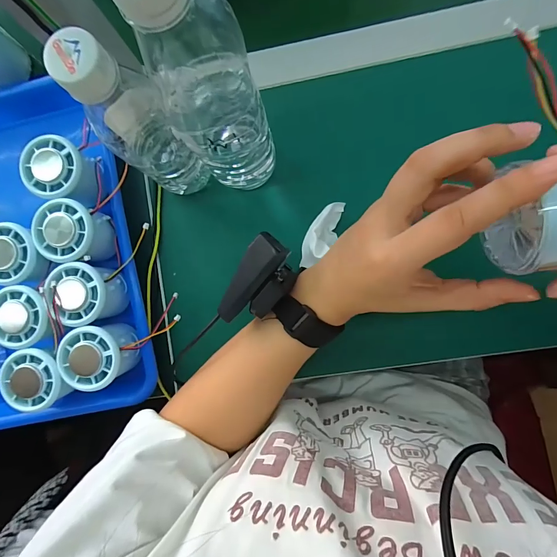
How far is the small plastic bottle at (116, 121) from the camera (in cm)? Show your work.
Endpoints: (62, 29), (191, 194)
Physical size ~ 17.0 cm
Apparent size = sqrt((191 - 62)**2 + (194 - 29)**2) = 209 px
Focal length ~ 340 px
Depth = focal length * physical size / apparent size = 340 * 17.0 / 209 = 27.7 cm
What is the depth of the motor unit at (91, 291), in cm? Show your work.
Endpoints: (43, 292), (127, 292)
Physical size ~ 7.7 cm
Apparent size = 127 - 43 = 84 px
Depth = focal length * physical size / apparent size = 340 * 7.7 / 84 = 31.2 cm
